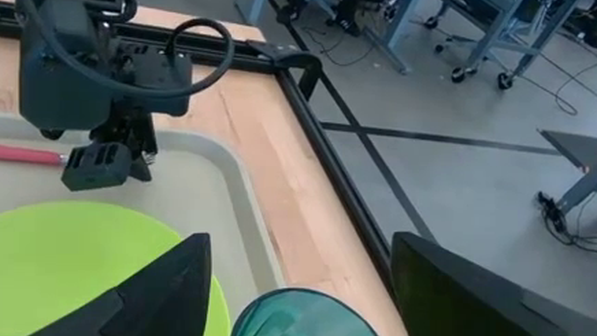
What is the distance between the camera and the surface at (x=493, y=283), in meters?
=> Approximately 0.079 meters.
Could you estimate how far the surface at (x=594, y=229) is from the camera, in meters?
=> Depth: 2.524 meters.
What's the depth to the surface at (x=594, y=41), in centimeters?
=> I'd say 547.4 centimeters.
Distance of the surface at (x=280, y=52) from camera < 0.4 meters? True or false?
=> false
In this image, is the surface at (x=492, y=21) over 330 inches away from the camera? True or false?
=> false
